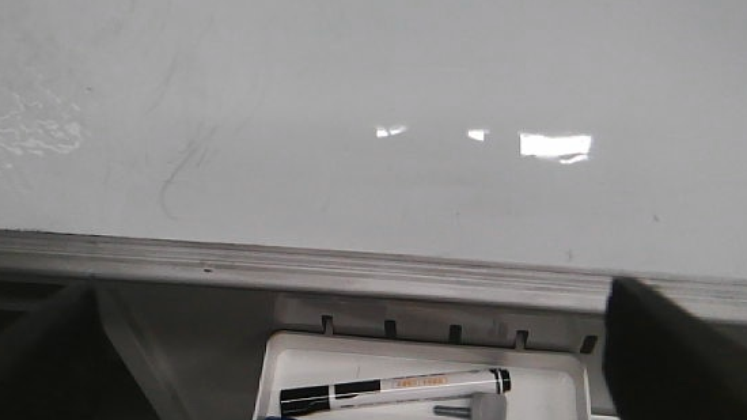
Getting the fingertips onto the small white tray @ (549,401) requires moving twelve centimetres to the right, twenty-one centimetres down and twenty-two centimetres forward.
